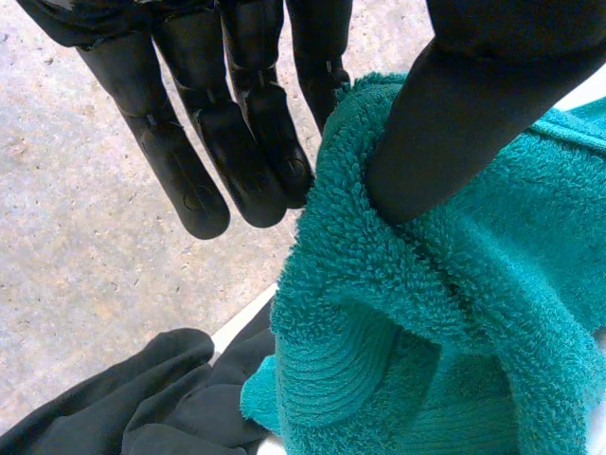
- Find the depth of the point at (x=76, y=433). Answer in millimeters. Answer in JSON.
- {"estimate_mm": 277}
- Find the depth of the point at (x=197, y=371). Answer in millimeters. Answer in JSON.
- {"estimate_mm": 376}
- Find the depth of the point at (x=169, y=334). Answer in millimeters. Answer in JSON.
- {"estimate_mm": 414}
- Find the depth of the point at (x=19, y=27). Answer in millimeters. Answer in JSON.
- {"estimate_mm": 538}
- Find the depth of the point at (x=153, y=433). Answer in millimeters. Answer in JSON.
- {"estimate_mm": 272}
